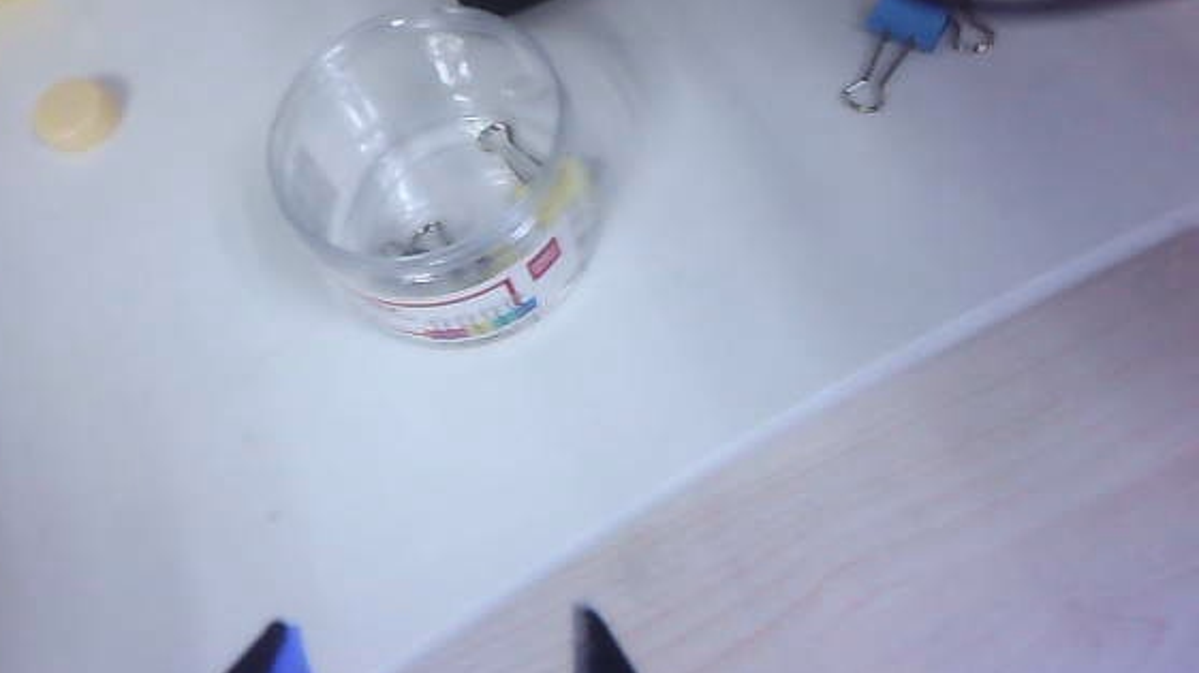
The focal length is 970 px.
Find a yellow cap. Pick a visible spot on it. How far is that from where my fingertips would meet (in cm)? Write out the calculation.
Where the fingertips would meet: pixel (438, 645), depth ≈ 9.5 cm
Yellow cap: pixel (75, 116), depth ≈ 41.6 cm
Forward = object depth - fingertip depth = 41.6 - 9.5 = 32.1 cm
Right of the fingertips ≈ -18.6 cm
Down from the fingertips ≈ -9.8 cm
Straight-line distance = sqrt(forward^2 + right^2 + down^2) = sqrt(32.1^2 + (-18.6)^2 + (-9.8)^2) = 38.4 cm
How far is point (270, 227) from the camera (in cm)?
38.4
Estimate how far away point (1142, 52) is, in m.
0.341
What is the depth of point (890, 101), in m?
0.353
